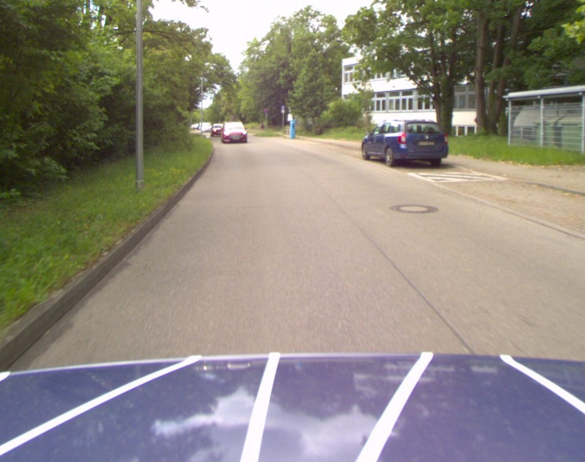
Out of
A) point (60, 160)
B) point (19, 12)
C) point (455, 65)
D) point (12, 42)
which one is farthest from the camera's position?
point (455, 65)

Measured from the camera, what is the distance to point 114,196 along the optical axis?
349 inches

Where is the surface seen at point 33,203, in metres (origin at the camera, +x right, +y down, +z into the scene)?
(-4.79, -0.50, 8.25)

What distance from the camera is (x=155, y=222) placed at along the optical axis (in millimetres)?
7215

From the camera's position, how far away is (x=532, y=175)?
12715 millimetres

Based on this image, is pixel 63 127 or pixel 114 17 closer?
pixel 114 17

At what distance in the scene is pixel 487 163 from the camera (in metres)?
15.7

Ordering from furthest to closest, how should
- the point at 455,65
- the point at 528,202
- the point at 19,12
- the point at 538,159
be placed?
the point at 455,65, the point at 538,159, the point at 528,202, the point at 19,12

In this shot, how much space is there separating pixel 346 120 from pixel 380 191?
34.0m

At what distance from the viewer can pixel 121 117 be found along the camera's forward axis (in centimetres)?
1589

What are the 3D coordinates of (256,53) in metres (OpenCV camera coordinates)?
(-6.07, -30.07, 72.68)

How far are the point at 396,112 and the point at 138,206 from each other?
1834 inches

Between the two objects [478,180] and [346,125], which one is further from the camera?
[346,125]

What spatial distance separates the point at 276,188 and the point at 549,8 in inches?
741

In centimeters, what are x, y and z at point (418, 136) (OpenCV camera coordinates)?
(438, -326, 1547)

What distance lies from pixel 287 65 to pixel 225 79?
25.1 m

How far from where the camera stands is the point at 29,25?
235 inches

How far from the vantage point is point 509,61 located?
24.9 m

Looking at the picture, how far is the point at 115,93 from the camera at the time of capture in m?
12.0

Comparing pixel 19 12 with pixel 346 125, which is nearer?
pixel 19 12

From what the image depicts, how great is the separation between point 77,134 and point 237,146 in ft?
64.2

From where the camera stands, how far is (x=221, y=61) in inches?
1858

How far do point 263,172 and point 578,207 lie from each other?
31.8 feet
